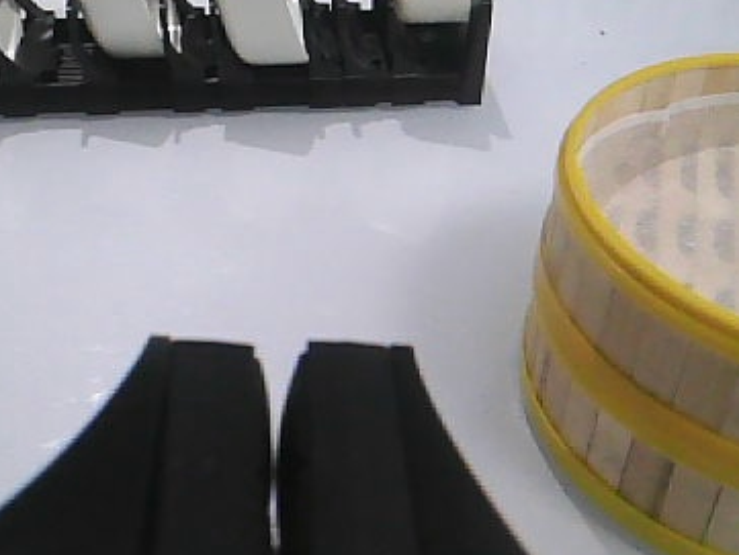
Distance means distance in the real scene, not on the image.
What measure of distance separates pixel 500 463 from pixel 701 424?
106 millimetres

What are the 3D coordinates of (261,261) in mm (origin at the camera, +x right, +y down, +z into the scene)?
(-62, -9, 572)

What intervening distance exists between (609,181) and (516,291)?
0.364 ft

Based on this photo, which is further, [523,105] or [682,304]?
[523,105]

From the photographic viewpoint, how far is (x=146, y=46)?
66.3cm

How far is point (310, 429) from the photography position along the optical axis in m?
0.102

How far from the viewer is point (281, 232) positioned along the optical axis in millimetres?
592

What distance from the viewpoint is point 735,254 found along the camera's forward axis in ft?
1.468

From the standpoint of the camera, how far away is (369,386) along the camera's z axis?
0.110m

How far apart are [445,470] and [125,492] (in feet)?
0.098

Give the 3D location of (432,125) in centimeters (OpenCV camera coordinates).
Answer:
(4.3, -10.3, 68.5)

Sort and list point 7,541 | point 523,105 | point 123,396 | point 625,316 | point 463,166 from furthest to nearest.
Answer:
point 523,105 → point 463,166 → point 625,316 → point 123,396 → point 7,541

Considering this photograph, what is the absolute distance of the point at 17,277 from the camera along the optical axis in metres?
0.552

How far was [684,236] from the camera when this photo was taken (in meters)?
0.455

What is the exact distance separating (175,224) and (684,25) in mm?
454

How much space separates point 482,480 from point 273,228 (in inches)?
8.20

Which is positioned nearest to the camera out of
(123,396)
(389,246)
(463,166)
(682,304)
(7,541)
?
(7,541)

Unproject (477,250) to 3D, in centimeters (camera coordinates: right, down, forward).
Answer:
(6.2, -1.6, 58.7)

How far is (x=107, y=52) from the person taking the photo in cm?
67.0

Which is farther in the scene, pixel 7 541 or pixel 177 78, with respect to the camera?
pixel 177 78

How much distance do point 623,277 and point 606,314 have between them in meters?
0.024

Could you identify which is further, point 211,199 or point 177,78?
point 177,78

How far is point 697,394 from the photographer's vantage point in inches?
15.18
